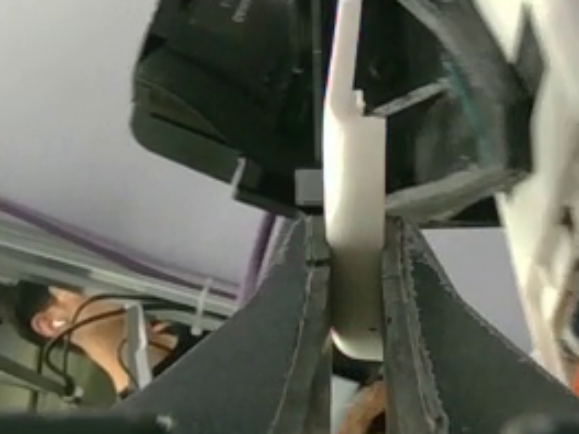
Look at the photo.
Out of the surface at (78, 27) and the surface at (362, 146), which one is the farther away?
the surface at (78, 27)

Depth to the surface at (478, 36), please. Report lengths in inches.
7.3in

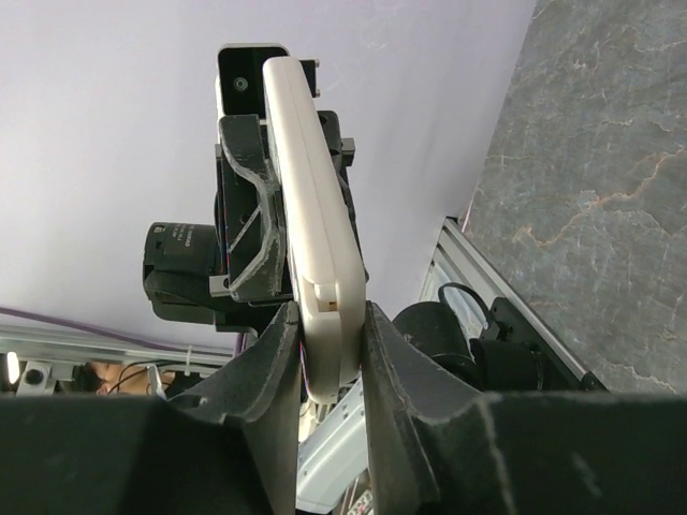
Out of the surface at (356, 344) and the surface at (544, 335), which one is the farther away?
the surface at (544, 335)

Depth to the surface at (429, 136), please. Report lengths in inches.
25.3in

